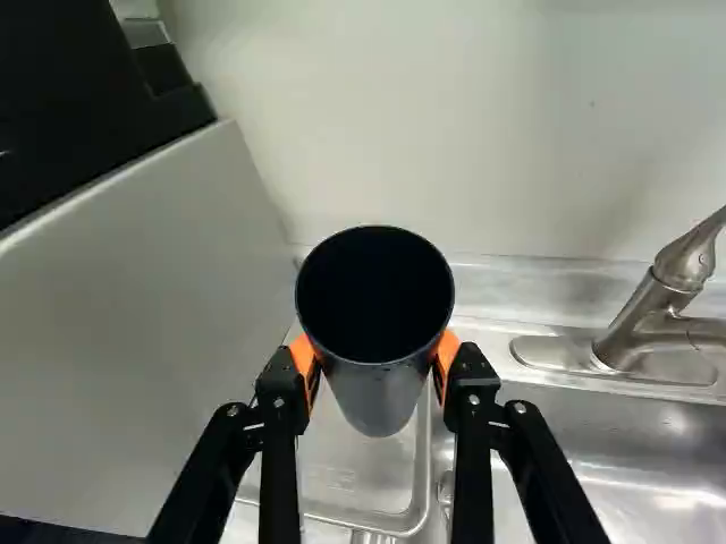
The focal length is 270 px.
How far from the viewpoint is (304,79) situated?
1.057 ft

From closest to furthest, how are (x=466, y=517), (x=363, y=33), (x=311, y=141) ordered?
(x=466, y=517) → (x=363, y=33) → (x=311, y=141)

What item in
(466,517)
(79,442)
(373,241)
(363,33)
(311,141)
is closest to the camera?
(466,517)

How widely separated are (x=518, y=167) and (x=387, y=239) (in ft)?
0.991

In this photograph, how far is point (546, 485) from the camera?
0.090 meters

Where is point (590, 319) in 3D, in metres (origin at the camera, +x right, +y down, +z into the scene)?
(0.352, 0.058, 0.440)

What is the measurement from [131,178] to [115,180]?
1.2cm

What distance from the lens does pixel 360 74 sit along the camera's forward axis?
30.7 centimetres

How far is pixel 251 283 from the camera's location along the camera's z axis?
0.353m

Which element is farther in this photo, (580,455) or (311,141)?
(580,455)

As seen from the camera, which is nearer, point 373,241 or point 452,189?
point 373,241

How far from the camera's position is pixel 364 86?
0.315 metres

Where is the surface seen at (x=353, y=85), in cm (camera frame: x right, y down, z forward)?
(-2.4, -23.2, 31.6)

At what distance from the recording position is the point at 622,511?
40.4 cm

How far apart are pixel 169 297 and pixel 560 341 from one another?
0.506 m

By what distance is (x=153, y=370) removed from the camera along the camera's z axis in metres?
0.232

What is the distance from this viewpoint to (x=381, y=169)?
1.248 feet

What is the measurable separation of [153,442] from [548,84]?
1.680 ft

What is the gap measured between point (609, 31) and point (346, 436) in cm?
51.3

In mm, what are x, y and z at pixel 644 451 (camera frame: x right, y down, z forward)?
(422, 262, 411)

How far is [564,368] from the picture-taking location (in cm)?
38.5

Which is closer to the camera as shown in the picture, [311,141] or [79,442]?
[79,442]

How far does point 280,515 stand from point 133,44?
350 mm
